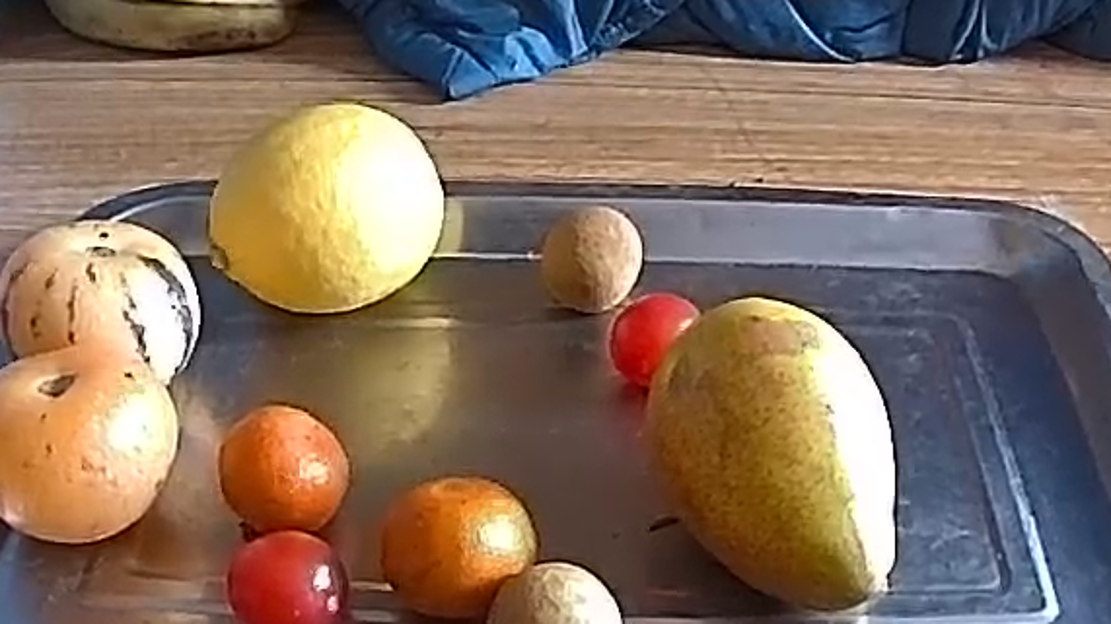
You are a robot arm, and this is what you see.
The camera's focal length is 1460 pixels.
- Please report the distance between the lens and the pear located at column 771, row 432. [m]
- 0.289 metres.
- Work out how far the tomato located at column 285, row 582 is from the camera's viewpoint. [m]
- 0.283 metres.
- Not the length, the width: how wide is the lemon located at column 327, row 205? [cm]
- 6.0 centimetres.
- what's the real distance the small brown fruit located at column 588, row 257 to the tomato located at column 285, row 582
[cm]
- 13.4 centimetres.
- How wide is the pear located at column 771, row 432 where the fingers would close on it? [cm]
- 5.0 centimetres.
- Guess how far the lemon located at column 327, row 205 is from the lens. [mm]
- 356 millimetres.
